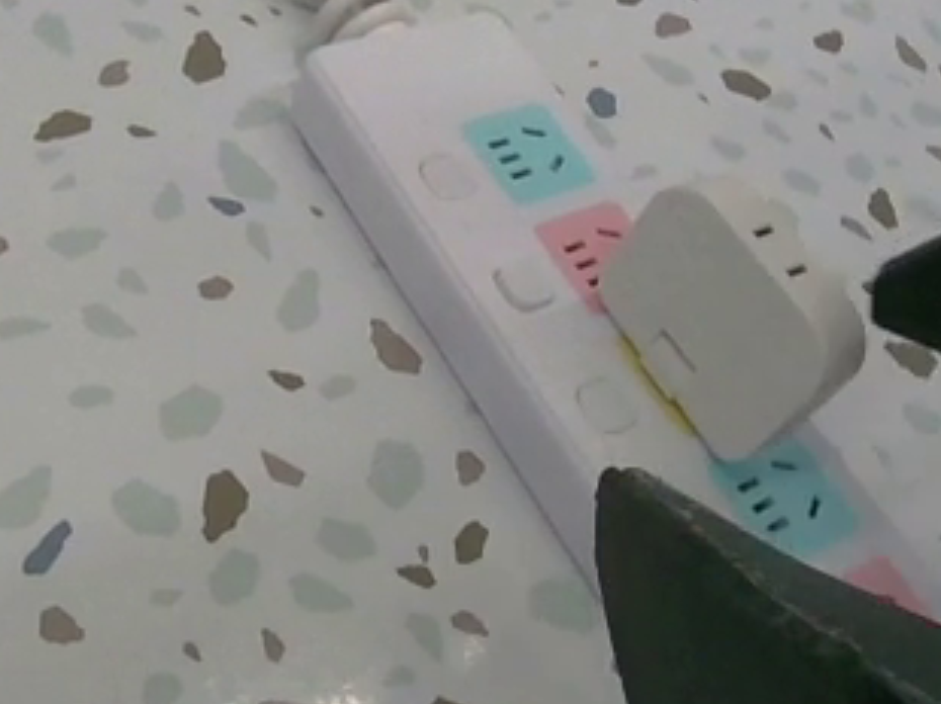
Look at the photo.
- Would a finger opening of 3 centimeters be wide enough for the white plug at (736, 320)? Write 1 for yes and 0 for no.
- 0
- Compared to the white plug, is the power strip more to the left or to the right in this photo?
- Left
- For the power strip to reach the white plug, which vertical direction in the image does it need to move?
- Down
